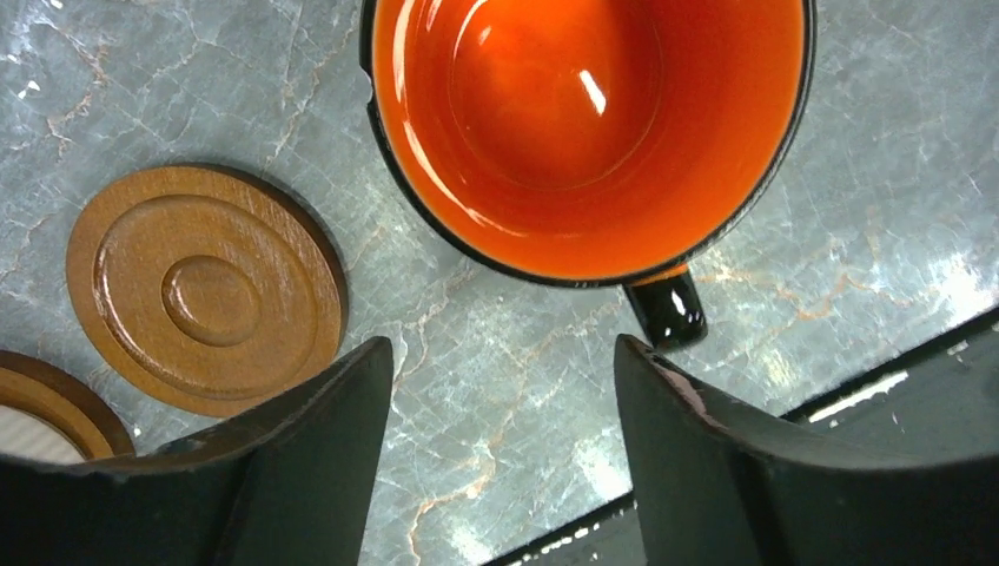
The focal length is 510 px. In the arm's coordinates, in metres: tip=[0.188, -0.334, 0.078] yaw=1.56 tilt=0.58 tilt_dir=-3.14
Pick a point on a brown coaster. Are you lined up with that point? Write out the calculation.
Brown coaster: pixel (206, 274)
Spot straight below the gripper: (503, 281)
Error right in the image ≈ -0.119 m
Error up in the image ≈ 0.006 m
Image right, in the arm's axes = (cos(yaw), sin(yaw)) = (cos(1.56), sin(1.56)) = (0.011, 1.000)
Image up, in the arm's axes = (-sin(yaw), cos(yaw)) = (-1.000, 0.011)
Move = error right × image right + error up × image up = -0.119 × (0.011, 1.000) + 0.006 × (-1.000, 0.011) = (-0.007, -0.119) m
Goal = tip + move = (0.188, -0.334) + (-0.007, -0.119) = (0.181, -0.453) m
Distance to move = √((-0.007)² + (-0.119)²) = 0.119 m
Lined up (within 0.02 m)? 0.119 ≥ 0.02, so no
